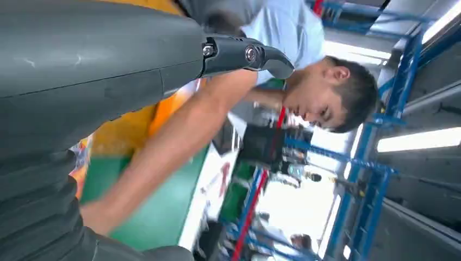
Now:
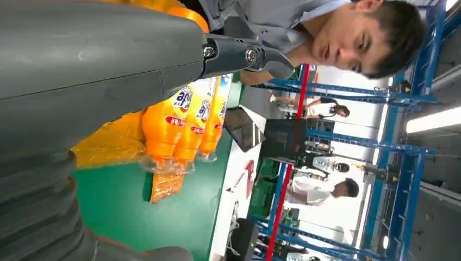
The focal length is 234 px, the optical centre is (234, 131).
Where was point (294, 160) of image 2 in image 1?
[270, 165]
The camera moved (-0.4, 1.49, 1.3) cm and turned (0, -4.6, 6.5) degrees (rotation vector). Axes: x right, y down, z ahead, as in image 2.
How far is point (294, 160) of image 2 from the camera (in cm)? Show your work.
Match in image 1: (270, 165)
Lens distortion: small
Without the rotation = (270, 165) rotated by (0, 4.6, -6.5) degrees = (293, 160)
Parallax in x = 293 - 294 = -1 px, too small to triangulate
Depth by eye ~ 190.7 cm
